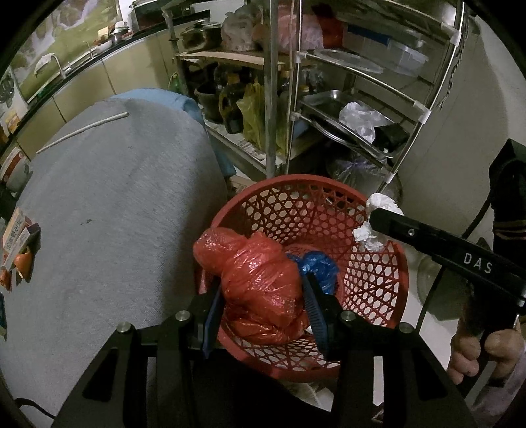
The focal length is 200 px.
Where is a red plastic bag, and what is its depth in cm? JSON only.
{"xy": [260, 280], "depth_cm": 9.3}
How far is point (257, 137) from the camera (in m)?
0.698
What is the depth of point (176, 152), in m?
0.204
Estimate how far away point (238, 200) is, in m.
0.236
